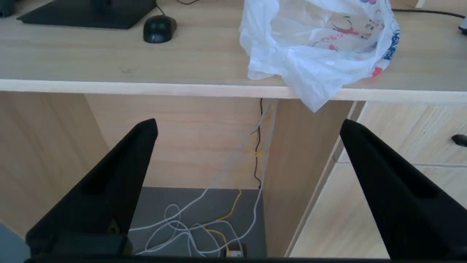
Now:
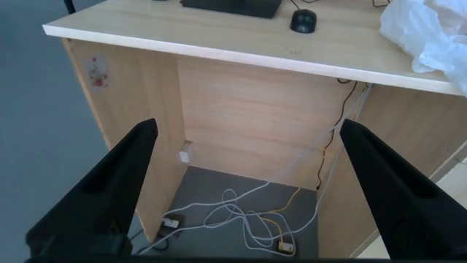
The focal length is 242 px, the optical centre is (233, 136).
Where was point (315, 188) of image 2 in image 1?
[257, 188]
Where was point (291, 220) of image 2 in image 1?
[236, 226]
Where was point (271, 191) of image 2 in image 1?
[213, 198]
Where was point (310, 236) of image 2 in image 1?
[257, 238]
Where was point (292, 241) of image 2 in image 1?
[240, 247]
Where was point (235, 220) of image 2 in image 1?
[179, 237]
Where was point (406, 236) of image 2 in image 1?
on the gripper
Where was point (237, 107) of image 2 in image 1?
[156, 119]
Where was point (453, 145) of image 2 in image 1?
[331, 143]
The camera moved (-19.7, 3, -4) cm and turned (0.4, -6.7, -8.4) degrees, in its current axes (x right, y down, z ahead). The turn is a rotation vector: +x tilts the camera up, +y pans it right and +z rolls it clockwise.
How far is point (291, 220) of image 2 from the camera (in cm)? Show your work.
Match in image 1: (236, 226)
Lens distortion: small
Without the rotation = (236, 226) rotated by (-0.4, 6.7, 8.4) degrees = (251, 230)
Shift in x = 251 − 291 = -40 px
Pixels from centre = 251 − 233 = 18 px
Depth = (focal length × move right − pixels from centre × move ahead) / shift = (242 × (-19.7) − 18 × (-4)) / (-40) = (-4767.4 − (-72)) / (-40) = -4695.4 / (-40) = 117.4 cm
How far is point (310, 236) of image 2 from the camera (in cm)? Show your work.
Match in image 1: (257, 238)
Lens distortion: small
Without the rotation = (257, 238) rotated by (-0.4, 6.7, 8.4) degrees = (270, 246)
Shift in x = 270 − 310 = -40 px
Pixels from centre = 270 − 233 = 37 px
Depth = (focal length × move right − pixels from centre × move ahead) / shift = (242 × (-19.7) − 37 × (-4)) / (-40) = (-4767.4 − (-148)) / (-40) = -4619.4 / (-40) = 115.5 cm
